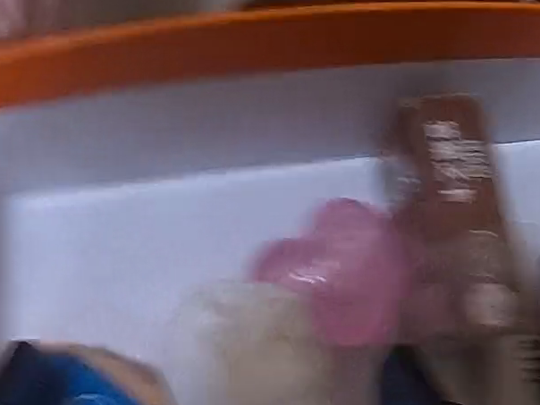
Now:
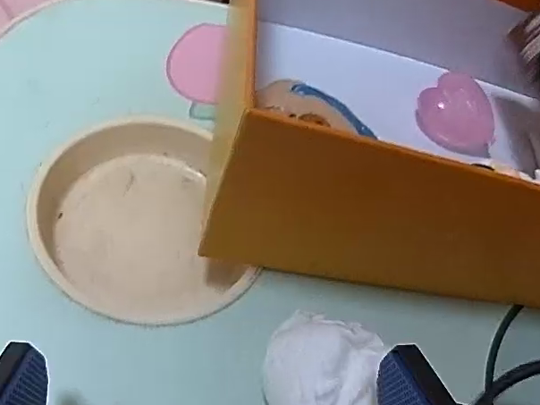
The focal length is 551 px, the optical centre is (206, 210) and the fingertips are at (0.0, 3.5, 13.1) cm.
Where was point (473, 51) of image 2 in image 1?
[341, 125]
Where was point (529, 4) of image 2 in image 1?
[390, 50]
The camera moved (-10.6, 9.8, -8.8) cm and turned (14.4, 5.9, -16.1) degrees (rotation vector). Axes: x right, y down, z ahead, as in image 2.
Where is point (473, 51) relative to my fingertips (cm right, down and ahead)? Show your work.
In image 1: (341, 125)
Lens distortion: too large to triangulate
Depth by eye ≈ 22.8 cm
Right of the camera ≈ 12.5 cm
Down from the camera ≈ -7.4 cm
From the fingertips = (right, down, depth) − fingertips = (12.5, -7.4, 22.8) − (0.0, 3.5, 13.1) = (12.5, -10.9, 9.7) cm
Between the fingers? no
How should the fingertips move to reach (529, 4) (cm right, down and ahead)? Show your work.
In image 1: (390, 50)
Lens distortion: too large to triangulate
Depth by eye ≈ 20.3 cm
Right of the camera ≈ 14.5 cm
Down from the camera ≈ -9.2 cm
From the fingertips = (right, down, depth) − fingertips = (14.5, -9.2, 20.3) − (0.0, 3.5, 13.1) = (14.5, -12.7, 7.2) cm
Between the fingers? no
